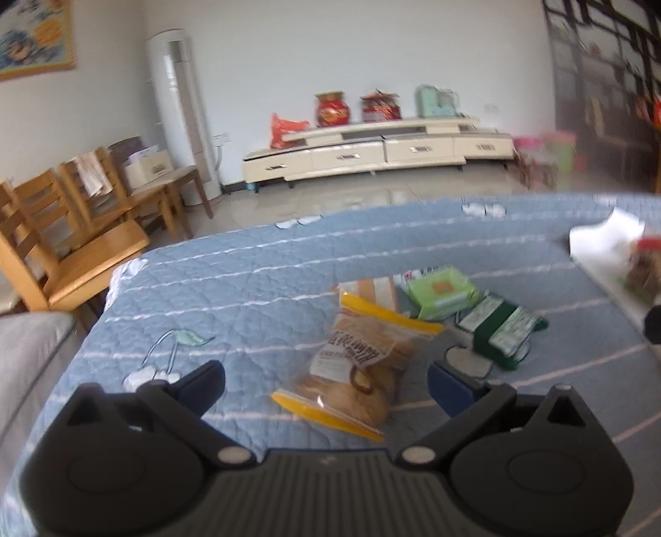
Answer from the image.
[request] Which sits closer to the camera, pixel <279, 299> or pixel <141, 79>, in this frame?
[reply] pixel <279, 299>
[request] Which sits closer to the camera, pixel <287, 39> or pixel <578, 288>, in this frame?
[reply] pixel <578, 288>
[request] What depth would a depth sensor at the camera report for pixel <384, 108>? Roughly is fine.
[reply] 2.3 m
